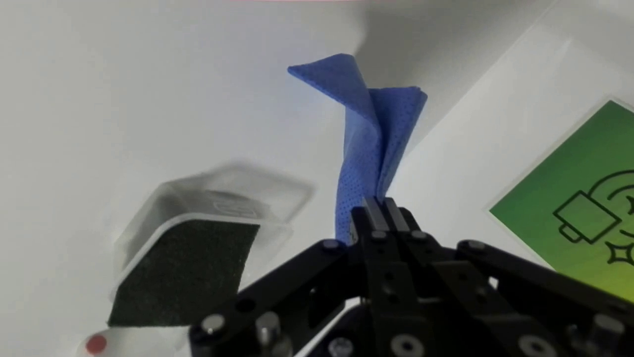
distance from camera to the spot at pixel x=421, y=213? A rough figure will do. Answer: 59 centimetres
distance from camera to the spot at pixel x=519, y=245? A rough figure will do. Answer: 51 centimetres
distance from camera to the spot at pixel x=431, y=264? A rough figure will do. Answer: 11 centimetres
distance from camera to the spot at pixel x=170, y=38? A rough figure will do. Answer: 24 centimetres
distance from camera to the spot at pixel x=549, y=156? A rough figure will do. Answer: 48 centimetres
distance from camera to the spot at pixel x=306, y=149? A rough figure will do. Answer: 41 centimetres
